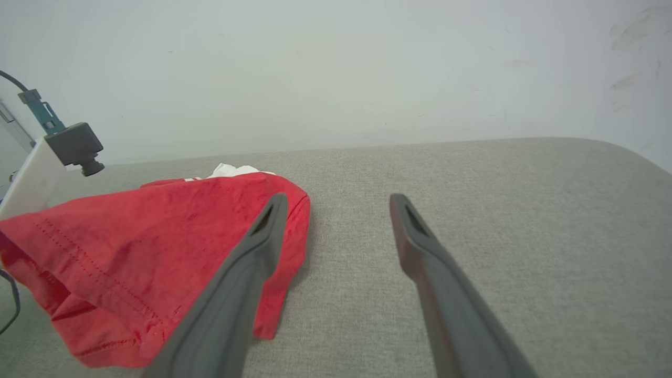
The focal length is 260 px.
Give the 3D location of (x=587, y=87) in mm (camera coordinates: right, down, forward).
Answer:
(471, -183, 455)

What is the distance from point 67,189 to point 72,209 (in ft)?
1.276

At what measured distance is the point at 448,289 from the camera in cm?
6.7

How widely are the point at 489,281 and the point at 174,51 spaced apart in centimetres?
62.2

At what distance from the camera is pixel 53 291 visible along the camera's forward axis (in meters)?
0.152

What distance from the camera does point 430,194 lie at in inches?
10.76

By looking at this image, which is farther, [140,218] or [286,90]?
[286,90]

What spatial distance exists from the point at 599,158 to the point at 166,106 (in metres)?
0.764

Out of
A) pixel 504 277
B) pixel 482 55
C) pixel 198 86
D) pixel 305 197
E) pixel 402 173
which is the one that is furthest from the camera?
pixel 198 86

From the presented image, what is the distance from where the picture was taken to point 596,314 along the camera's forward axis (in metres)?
0.161

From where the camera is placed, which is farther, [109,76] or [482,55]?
[109,76]

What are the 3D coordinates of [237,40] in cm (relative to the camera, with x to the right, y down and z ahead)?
(-18.0, -27.0, 46.7)

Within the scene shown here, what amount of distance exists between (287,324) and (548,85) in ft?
1.920

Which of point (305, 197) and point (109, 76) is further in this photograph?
point (109, 76)

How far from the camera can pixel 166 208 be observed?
0.567 ft

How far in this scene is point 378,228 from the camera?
24.1 cm

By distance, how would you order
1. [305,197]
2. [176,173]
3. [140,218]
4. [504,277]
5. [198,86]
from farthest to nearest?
[198,86] → [176,173] → [305,197] → [504,277] → [140,218]

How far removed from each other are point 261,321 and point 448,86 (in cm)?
49.0

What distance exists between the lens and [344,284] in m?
0.199

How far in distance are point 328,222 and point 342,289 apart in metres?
0.074

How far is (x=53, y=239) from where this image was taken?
0.426 ft

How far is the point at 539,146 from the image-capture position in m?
0.343

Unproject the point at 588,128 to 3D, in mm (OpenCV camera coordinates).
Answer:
(513, -117, 496)
